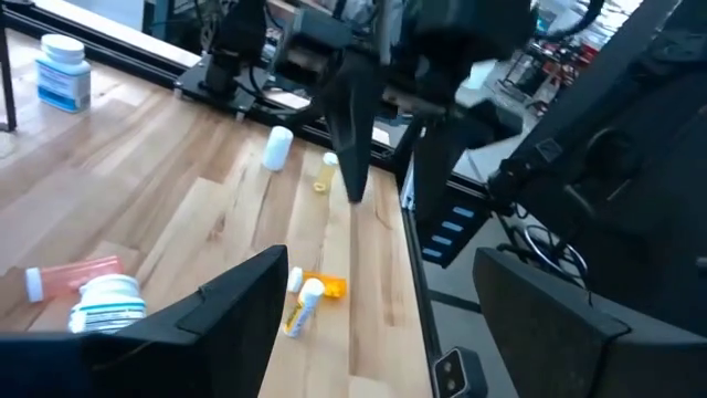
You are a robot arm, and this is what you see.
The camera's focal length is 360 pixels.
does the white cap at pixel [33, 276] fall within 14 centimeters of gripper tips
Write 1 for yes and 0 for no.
0
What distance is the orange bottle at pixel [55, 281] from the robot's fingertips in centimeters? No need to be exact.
32 centimeters
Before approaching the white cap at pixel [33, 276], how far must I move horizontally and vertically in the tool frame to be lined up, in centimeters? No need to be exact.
26 centimeters left and 10 centimeters down
